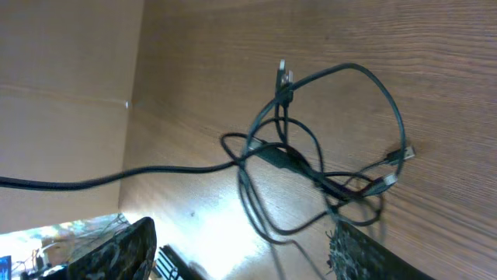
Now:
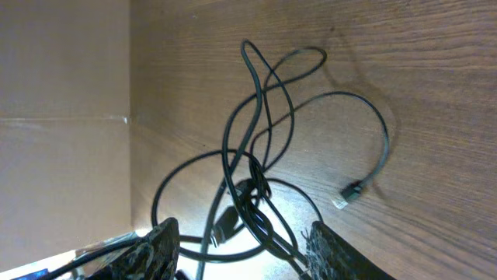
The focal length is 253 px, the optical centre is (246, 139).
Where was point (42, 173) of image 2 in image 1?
[40, 144]
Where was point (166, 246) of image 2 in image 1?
on the gripper
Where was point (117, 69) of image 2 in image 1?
[124, 56]
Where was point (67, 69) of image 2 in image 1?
[79, 49]
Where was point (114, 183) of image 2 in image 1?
[106, 163]
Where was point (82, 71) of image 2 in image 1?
[92, 53]
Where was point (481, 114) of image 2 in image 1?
[423, 106]
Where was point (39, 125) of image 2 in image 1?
[44, 98]
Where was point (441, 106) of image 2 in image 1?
[399, 99]
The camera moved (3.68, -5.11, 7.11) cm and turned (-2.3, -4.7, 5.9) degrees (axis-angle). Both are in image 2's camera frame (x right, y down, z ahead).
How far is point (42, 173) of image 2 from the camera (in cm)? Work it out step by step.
Match in image 1: (40, 144)
Lens distortion: small
With the camera's turn undone = (40, 144) rotated by (2.3, 4.7, -5.9) degrees = (74, 153)
Parallax in x = 74 − 42 = 32 px
Pixels from centre = 74 − 246 = -172 px
Depth = (focal length × move right − pixels from centre × move ahead) / parallax = (253 × 3.68 − (-172) × 7.11) / 32 = (931.04 − (-1222.92)) / 32 = 2153.96 / 32 = 67.3 cm
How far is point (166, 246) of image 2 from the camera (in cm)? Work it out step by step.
Match in image 1: it moves with the camera, so can't triangulate
Depth ≈ 8.0 cm
